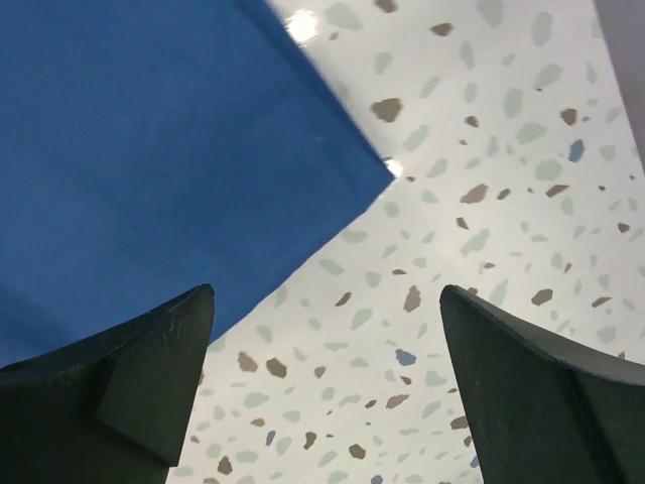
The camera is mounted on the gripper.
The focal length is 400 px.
The spot at pixel (426,370) appears at a camera distance of 33 centimetres.
Measured point to point, the spot at pixel (426,370) and the spot at pixel (235,313) are 17 centimetres apart.
From the spot at pixel (53,156) to the spot at pixel (414,290) it is 25 centimetres.
The camera sees the spot at pixel (235,313) at a depth of 28 centimetres.
The distance from the camera to the spot at pixel (363,341) is 31 centimetres.
